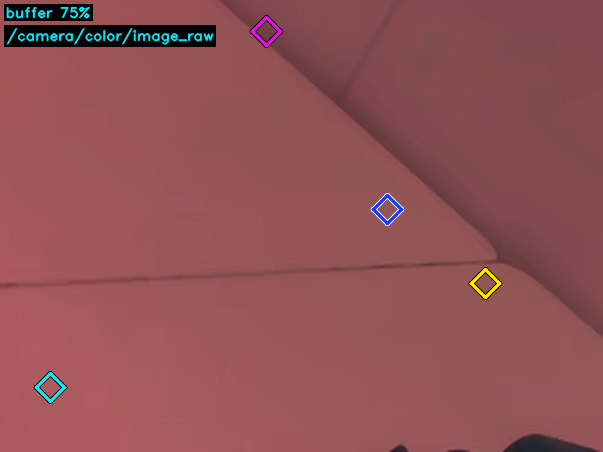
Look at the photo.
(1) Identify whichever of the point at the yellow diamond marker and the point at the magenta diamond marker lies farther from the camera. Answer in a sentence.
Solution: I think the point at the magenta diamond marker.
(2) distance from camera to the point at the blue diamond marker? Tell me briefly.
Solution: Roughly 81.8 cm from the viewpoint.
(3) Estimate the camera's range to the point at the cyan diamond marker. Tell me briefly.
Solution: Around 45.4 cm.
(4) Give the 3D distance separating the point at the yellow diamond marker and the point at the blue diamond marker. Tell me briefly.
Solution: About 8.1 cm apart.
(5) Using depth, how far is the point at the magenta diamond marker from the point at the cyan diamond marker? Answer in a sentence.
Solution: They're about 60.3 cm apart.
